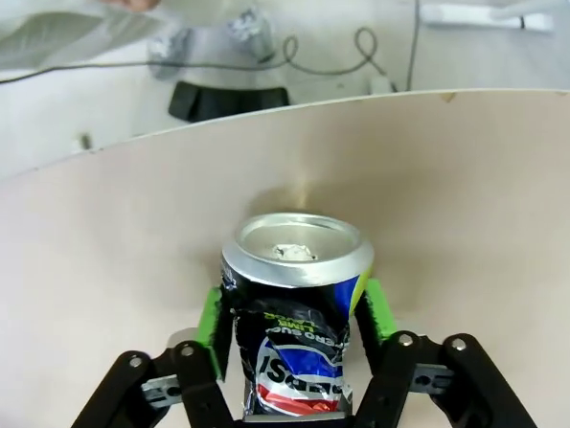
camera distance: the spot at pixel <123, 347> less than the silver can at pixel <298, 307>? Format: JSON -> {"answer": false}
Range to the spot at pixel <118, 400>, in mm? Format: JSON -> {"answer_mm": 80}
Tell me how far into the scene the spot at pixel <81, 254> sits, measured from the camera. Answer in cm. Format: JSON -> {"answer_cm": 14.6}
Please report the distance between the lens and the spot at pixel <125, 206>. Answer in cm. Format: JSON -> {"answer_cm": 13.5}
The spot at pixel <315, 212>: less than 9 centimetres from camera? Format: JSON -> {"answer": false}
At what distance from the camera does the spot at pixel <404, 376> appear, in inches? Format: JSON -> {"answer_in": 3.3}
